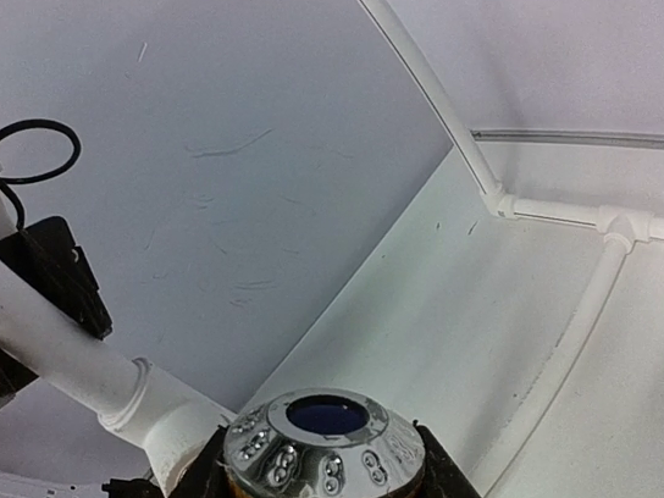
what depth is the silvery knob at (326, 446) at
(Unit: inches) Round it.
About 3in
please estimate depth for the spot at pixel (125, 194)
(Unit: inches) Round it.
About 19in
I need to know if the spot at pixel (220, 108) is closer than 10in to the camera. True or false?
False
Find out if the spot at pixel (648, 298) is farther than 7in from the camera
True or false?
True
